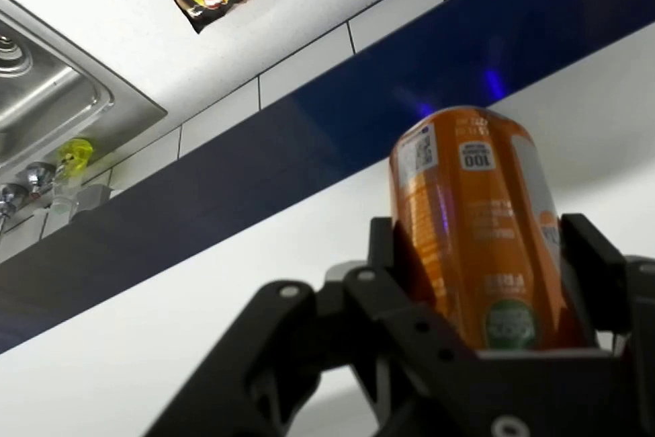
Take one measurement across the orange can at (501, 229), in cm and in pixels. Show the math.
True span ~ 4.8 cm
Edges: (403, 252), (556, 217)
Span in pixels = sqrt((556 - 403)**2 + (252 - 217)**2) = 157 px
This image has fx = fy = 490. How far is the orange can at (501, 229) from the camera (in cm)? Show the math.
Depth = focal length * true span / span in pixels = 490 * 4.8 / 157 = 15.0 cm
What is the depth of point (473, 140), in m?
0.16
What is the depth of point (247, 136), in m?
0.26
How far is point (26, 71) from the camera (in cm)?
94.0
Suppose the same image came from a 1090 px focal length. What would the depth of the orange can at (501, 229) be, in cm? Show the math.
Depth = focal length * true span / span in pixels = 1090 * 4.8 / 157 = 33.3 cm
